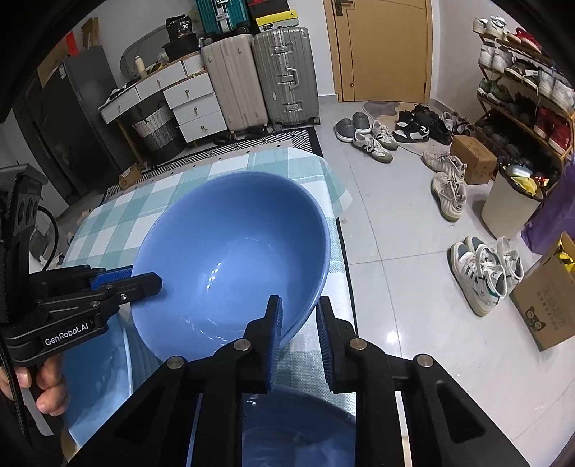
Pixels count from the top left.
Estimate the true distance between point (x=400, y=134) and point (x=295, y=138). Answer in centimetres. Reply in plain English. My estimate is 72.7 cm.
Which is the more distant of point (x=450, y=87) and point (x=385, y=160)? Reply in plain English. Point (x=450, y=87) sits farther back.
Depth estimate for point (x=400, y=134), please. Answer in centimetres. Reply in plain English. I'd say 122.0 cm.
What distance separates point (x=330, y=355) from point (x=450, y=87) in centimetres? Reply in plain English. Around 243.5 cm, point to point.
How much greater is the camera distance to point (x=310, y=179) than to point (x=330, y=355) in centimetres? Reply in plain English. Looks like 26.8 cm.
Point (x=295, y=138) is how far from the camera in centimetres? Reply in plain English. Its depth is about 139.3 cm.
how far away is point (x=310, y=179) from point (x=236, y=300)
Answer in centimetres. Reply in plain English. My estimate is 22.7 cm.
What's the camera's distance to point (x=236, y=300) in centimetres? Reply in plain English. Somewhere near 21.0 cm.
